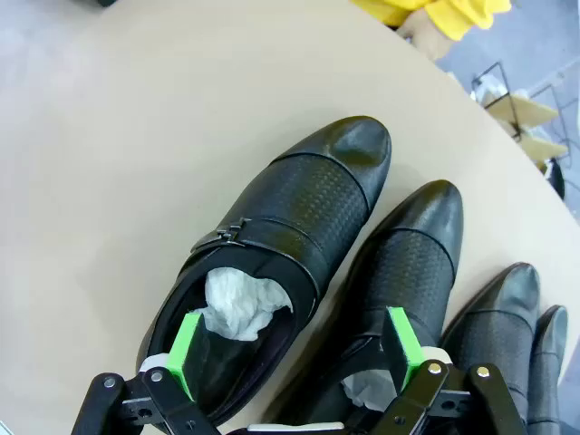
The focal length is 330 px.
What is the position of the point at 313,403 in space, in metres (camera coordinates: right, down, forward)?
(0.014, 0.105, 0.174)

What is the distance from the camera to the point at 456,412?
0.276 ft

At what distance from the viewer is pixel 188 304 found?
0.18 metres

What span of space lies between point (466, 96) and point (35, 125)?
46.3 centimetres

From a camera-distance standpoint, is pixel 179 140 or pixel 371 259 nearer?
pixel 371 259

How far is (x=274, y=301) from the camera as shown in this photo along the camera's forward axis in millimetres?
181

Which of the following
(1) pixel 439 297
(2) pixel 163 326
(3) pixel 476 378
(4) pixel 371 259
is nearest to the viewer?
(3) pixel 476 378

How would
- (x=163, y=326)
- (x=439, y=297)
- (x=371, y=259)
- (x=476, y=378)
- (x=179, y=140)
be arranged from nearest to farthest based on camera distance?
(x=476, y=378)
(x=163, y=326)
(x=439, y=297)
(x=371, y=259)
(x=179, y=140)

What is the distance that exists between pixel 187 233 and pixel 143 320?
0.262ft

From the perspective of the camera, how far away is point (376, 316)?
0.19 m

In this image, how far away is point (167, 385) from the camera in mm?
87

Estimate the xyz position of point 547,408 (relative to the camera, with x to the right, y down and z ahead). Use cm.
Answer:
(25.0, 17.8, 21.0)

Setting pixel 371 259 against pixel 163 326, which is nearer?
pixel 163 326

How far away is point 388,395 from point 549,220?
1.015 ft

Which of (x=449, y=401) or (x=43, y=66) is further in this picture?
(x=43, y=66)

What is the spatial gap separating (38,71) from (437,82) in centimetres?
44.0

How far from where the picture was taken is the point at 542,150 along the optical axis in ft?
3.62

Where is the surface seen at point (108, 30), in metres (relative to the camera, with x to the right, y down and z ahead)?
(-0.194, -0.207, 0.269)

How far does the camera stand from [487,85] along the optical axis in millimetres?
1320

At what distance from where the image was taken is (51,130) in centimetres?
24.6

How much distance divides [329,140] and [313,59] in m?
0.11

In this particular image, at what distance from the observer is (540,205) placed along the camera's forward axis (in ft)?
1.05

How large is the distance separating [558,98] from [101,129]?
2342mm
